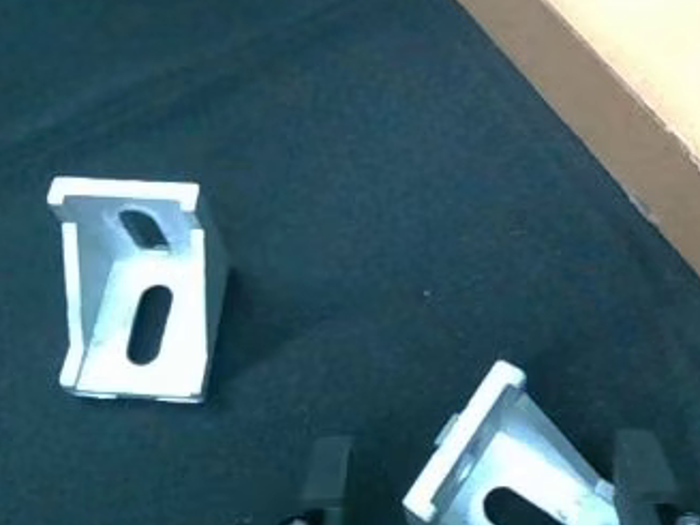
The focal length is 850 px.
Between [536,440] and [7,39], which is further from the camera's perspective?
[7,39]

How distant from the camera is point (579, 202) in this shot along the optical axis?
0.775ft

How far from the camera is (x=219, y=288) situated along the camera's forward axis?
0.22 metres

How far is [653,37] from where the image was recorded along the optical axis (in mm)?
259

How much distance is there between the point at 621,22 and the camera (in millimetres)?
263

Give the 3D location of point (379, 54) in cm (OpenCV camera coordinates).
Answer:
(1.0, -6.7, 26.5)

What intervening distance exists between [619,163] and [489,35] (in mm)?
65

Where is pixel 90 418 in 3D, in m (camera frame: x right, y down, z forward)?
(-0.064, 0.038, 0.221)

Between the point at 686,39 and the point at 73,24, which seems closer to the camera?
the point at 686,39

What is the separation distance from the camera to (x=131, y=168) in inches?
9.98

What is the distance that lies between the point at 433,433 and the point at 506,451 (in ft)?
0.07

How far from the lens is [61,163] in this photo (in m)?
0.26

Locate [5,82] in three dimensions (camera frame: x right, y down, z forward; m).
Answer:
(-0.108, -0.057, 0.271)

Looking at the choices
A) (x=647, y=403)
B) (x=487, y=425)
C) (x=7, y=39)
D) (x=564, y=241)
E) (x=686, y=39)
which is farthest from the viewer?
(x=7, y=39)

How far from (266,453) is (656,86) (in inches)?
6.16

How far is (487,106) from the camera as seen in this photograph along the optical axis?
254 millimetres

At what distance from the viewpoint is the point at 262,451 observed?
21.3 centimetres

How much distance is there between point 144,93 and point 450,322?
121 mm

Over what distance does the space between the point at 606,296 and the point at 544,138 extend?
53mm

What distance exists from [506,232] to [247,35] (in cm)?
10.9

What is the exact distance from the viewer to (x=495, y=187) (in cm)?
24.1

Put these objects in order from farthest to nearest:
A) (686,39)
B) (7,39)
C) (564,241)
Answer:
(7,39)
(686,39)
(564,241)

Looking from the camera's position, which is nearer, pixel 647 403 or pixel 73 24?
pixel 647 403
